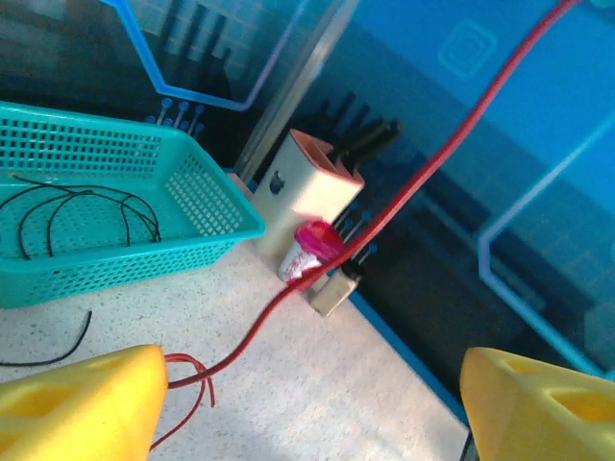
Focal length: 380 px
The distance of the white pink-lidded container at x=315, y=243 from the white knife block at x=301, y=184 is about 10.0 cm.
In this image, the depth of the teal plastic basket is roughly 61.8 cm.
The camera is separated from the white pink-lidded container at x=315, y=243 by 61.6 cm.
